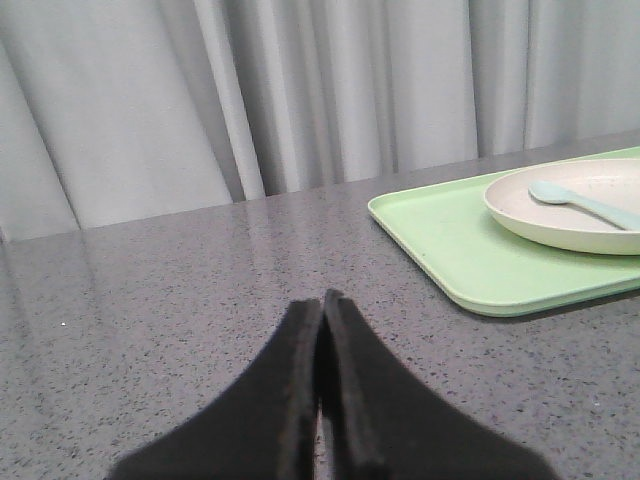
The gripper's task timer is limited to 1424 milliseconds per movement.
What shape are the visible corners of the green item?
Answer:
The visible corners are rounded.
Is it pixel (35, 313) or pixel (556, 99) that's closer to the camera?
Answer:
pixel (35, 313)
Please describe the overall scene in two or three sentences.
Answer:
A speckled grey surface fills most of the view, with a green tray at the right holding a pale round dish and a light-coloured utensil. White, curtain-like folds hang in the background. A dark, blurred pointed form, probably part of the gripper, appears at the bottom edge.
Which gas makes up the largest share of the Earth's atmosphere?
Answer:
Nitrogen
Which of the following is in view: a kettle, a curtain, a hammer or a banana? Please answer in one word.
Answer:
Curtain
Please estimate how far the tray at (451, 241) lies from pixel (572, 191). I need it in cm.
Answer:
approx. 15.1 cm
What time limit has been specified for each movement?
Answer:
The specified limit is 1424 milliseconds per movement.
Quick one: depth of the tray at (451, 241)? I need it in cm.
Answer:
approx. 41.9 cm
